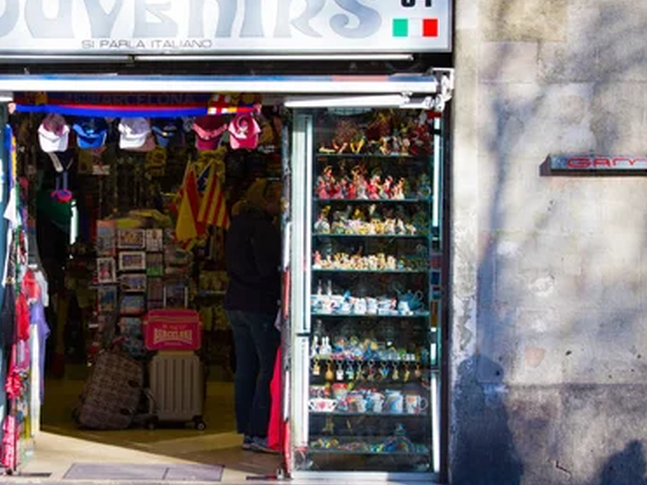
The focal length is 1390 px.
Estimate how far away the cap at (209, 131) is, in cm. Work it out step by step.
Endpoints: (209, 115), (209, 151)
Actual size ≈ 24.6 cm
Size in the image = 151 − 115 = 36 px
Distance from the camera = focal length × actual size ÷ size in the image = 1390 × 24.6 ÷ 36 = 949.8 cm
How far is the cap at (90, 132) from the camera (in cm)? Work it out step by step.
Endpoints: (72, 129), (108, 129)
Actual size ≈ 25.3 cm
Size in the image = 108 − 72 = 36 px
Distance from the camera = focal length × actual size ÷ size in the image = 1390 × 25.3 ÷ 36 = 976.9 cm
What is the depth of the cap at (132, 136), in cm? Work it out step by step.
Endpoints: (118, 134), (151, 134)
Actual size ≈ 22.7 cm
Size in the image = 151 − 118 = 33 px
Distance from the camera = focal length × actual size ÷ size in the image = 1390 × 22.7 ÷ 33 = 956.2 cm
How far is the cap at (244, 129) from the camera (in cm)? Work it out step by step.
Endpoints: (246, 113), (246, 150)
Actual size ≈ 25.2 cm
Size in the image = 150 − 113 = 37 px
Distance from the camera = focal length × actual size ÷ size in the image = 1390 × 25.2 ÷ 37 = 946.7 cm
